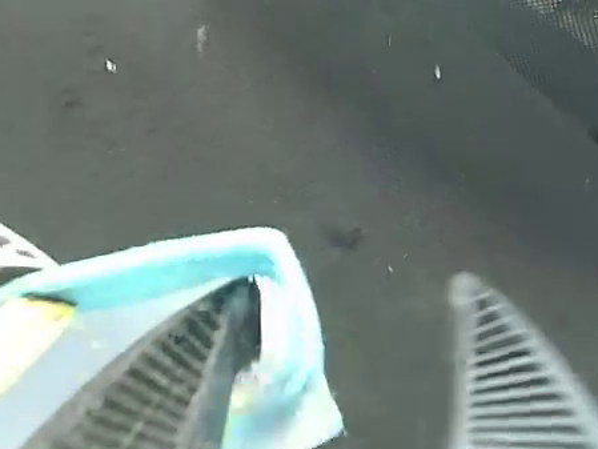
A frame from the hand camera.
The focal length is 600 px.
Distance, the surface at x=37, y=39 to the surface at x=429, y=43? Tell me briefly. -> Close to 27.7 centimetres.
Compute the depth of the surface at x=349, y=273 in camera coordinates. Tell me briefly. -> Estimated at 36.0 centimetres.
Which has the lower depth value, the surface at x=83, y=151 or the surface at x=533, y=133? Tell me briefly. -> The surface at x=83, y=151 sits closer.
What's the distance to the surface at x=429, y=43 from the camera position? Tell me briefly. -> Around 45.2 centimetres.
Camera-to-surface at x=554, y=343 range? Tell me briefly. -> 35.9 centimetres.
